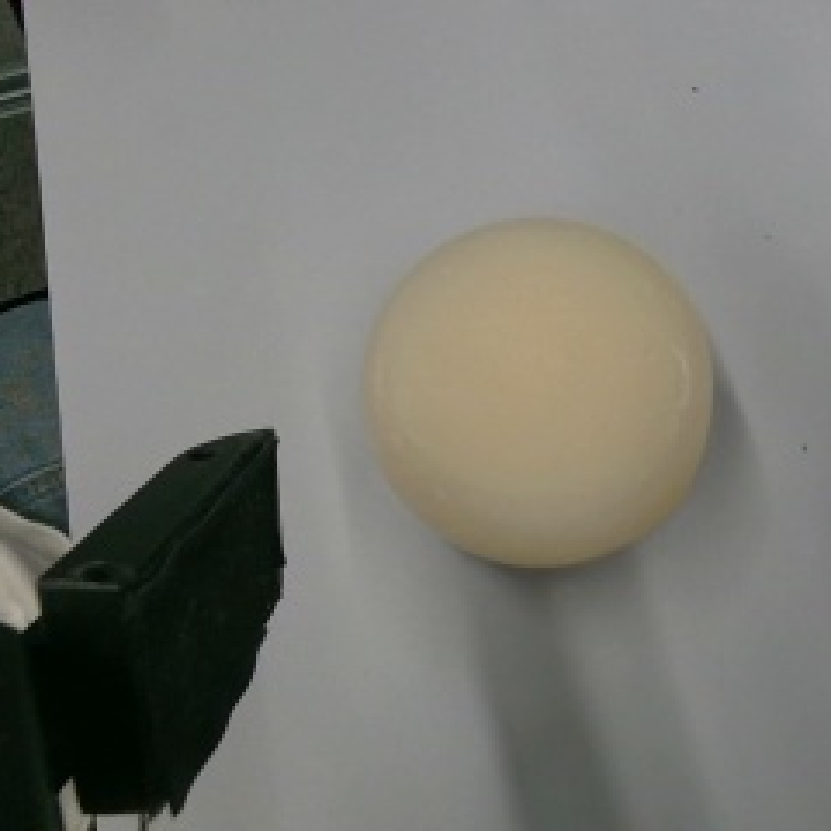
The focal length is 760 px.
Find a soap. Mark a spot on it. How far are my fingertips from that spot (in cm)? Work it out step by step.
Where the fingertips would meet: pixel (546, 459), depth ~ 11.2 cm
Soap: pixel (538, 413), depth ~ 12.8 cm
Ahead = object depth - fingertip depth = 12.8 - 11.2 = 1.6 cm
Right of the fingertips ~ 0.0 cm
Down from the fingertips ~ -0.7 cm
Straight-line distance = sqrt(ahead**2 + right**2 + down**2) = sqrt(1.6**2 + 0.0**2 + (-0.7)**2) = 1.7 cm
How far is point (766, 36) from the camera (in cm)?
19.6
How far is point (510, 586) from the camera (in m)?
0.16
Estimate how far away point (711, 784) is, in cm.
14.1
